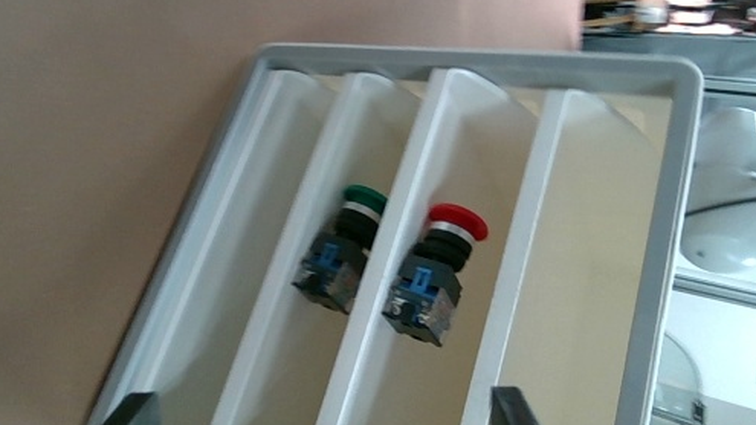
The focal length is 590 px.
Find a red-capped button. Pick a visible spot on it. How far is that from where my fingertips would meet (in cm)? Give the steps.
Where the fingertips would meet: pixel (328, 406), depth ~ 16.4 cm
Red-capped button: pixel (457, 214), depth ~ 34.4 cm
Forward = object depth - fingertip depth = 34.4 - 16.4 = 18.0 cm
Right of the fingertips ~ 6.4 cm
Down from the fingertips ~ -4.4 cm
Distance = sqrt(forward**2 + right**2 + down**2) = sqrt(18.0**2 + 6.4**2 + (-4.4)**2) = 19.6 cm
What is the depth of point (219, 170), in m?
0.397
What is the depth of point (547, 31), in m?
1.171
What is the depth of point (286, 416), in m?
0.360
